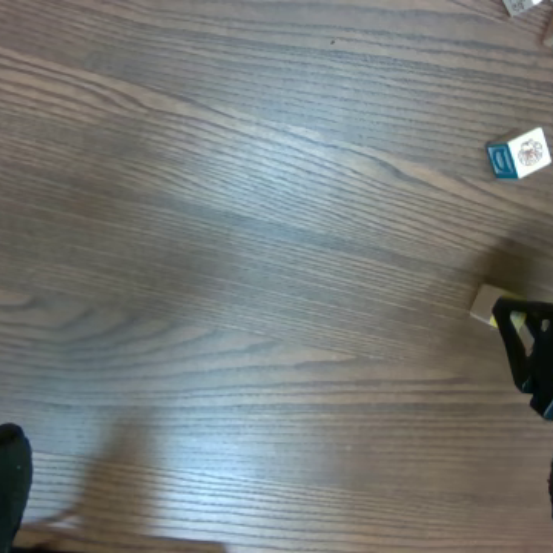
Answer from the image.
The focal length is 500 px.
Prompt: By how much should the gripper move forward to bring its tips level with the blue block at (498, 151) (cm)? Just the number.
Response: 31.8

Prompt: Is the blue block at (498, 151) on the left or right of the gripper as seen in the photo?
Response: right

